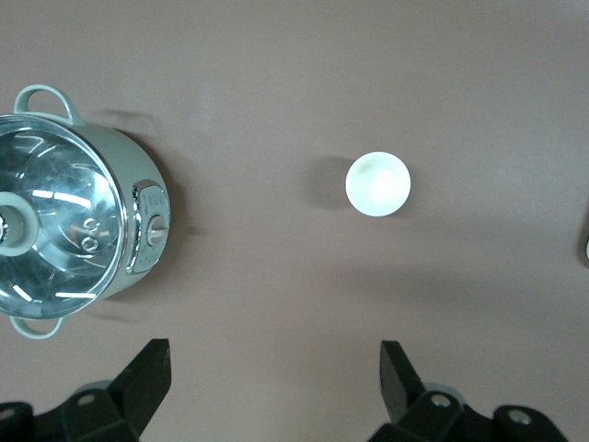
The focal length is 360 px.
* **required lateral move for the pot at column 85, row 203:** left
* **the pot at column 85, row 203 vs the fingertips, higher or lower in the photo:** higher
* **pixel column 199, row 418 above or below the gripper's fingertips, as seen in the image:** below
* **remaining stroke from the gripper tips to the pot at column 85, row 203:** 33 cm
